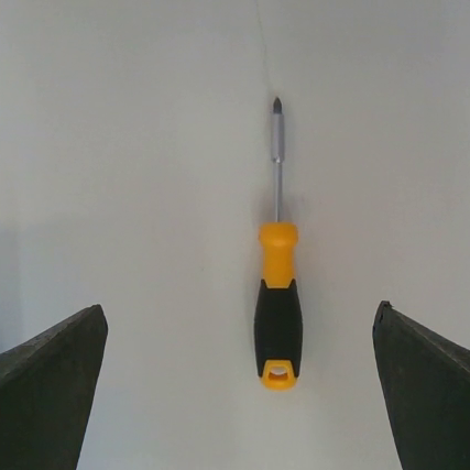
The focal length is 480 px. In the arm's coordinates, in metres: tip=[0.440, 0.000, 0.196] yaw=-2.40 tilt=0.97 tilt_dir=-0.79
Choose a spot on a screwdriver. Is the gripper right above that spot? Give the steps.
Screwdriver: pixel (279, 325)
Going straight down, the gripper lands at: (252, 303)
Error right in the image: about 0.018 m
Error up in the image: about -0.013 m
Image right, in the arm's axes = (cos(yaw), sin(yaw)) = (cos(-2.40), sin(-2.40)) = (-0.737, -0.675)
Image up, in the arm's axes = (-sin(yaw), cos(yaw)) = (0.675, -0.737)
Move = error right * image right + error up * image up = 0.018 * (-0.737, -0.675) + (-0.013) * (0.675, -0.737) = (-0.022, -0.003) m
Target = tip + move = (0.440, 0.000) + (-0.022, -0.003) = (0.418, -0.003) m
Length of the move = sqrt((-0.022)^2 + (-0.003)^2) = 0.022 m
Lined up (within 0.02 m)? 0.022 >= 0.02, so no
